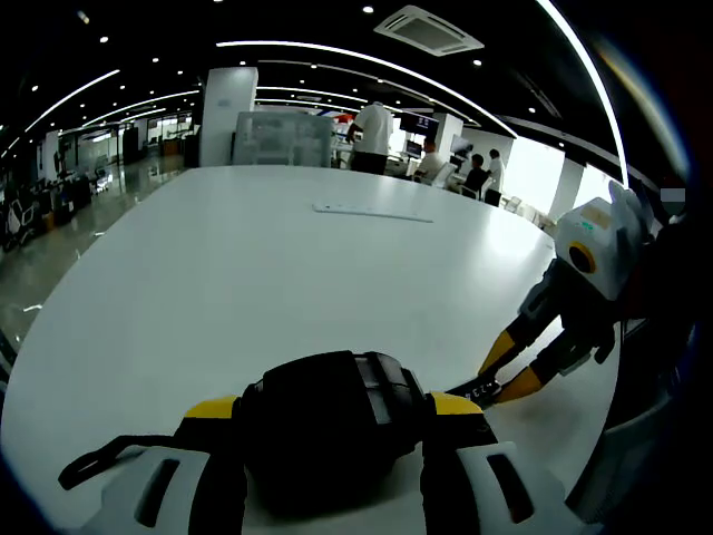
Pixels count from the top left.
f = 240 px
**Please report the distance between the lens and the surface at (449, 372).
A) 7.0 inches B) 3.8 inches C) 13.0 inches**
A)

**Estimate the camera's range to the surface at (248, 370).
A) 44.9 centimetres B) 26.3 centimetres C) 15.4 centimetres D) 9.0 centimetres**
C)

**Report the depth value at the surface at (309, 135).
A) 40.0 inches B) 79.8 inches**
A)

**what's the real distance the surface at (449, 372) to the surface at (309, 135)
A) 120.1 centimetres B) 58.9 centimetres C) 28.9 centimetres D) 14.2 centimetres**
A)

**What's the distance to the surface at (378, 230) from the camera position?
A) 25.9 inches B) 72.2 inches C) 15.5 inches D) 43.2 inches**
C)

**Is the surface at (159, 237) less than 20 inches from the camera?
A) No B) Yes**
B)

